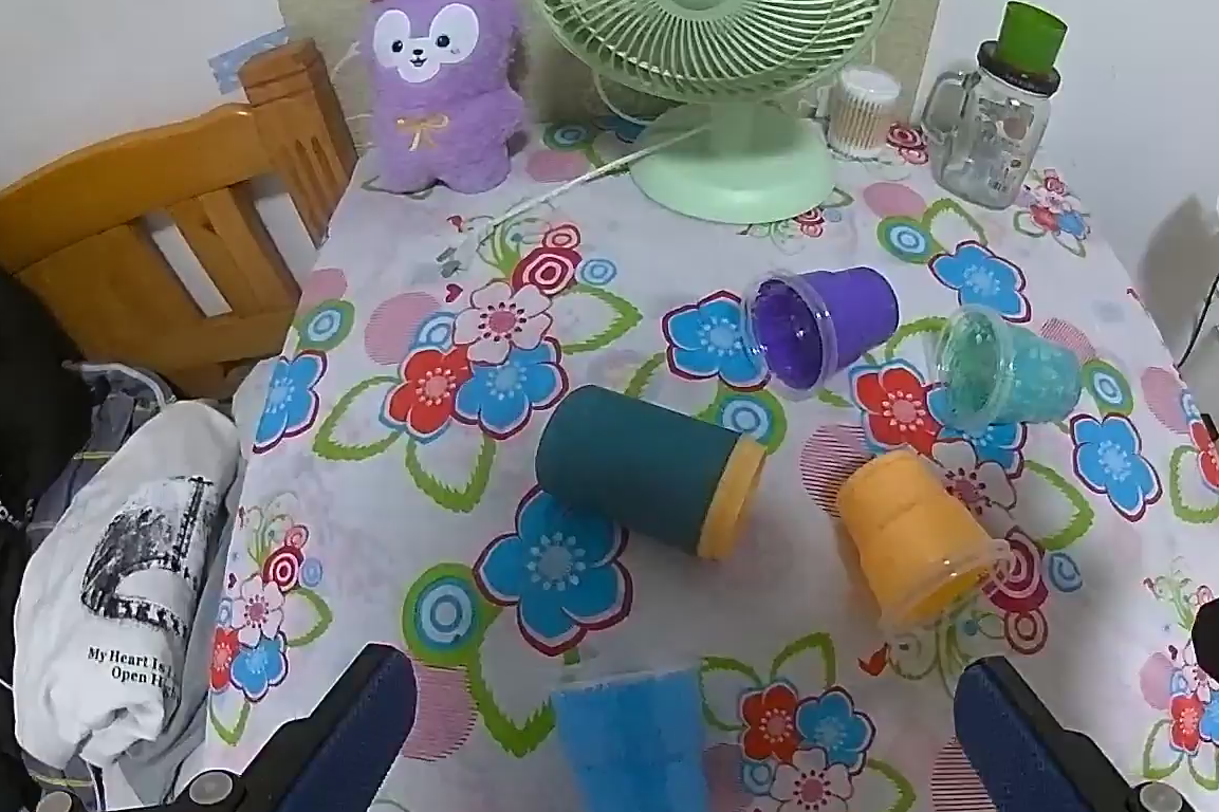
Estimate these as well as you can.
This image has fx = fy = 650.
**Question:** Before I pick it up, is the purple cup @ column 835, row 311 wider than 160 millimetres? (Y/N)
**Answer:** N

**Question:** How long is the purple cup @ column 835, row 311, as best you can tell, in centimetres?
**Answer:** 9.3 centimetres end to end.

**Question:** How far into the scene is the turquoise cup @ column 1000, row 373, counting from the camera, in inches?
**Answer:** 13.3 inches from the camera.

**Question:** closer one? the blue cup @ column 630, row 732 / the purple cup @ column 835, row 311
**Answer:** That's the blue cup.

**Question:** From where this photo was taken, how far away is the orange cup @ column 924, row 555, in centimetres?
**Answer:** That's 28.3 centimetres.

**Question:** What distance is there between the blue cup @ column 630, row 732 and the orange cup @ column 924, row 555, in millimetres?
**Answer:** Best guess: 152 millimetres.

